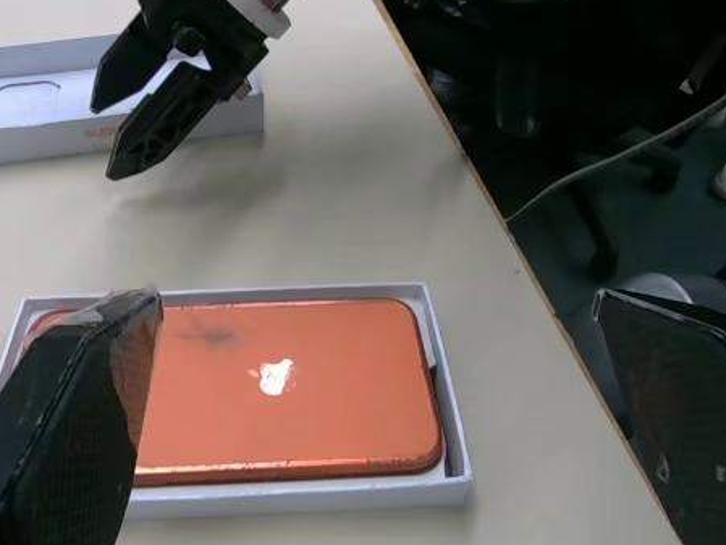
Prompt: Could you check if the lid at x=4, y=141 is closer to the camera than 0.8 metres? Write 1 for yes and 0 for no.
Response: 1

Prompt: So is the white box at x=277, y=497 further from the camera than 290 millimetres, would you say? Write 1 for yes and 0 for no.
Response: 0

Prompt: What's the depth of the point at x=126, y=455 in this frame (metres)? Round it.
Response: It's 0.08 metres away.

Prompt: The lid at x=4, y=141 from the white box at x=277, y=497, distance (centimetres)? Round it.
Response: Roughly 27 centimetres.

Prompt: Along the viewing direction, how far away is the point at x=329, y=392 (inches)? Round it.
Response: Depth: 9 inches.

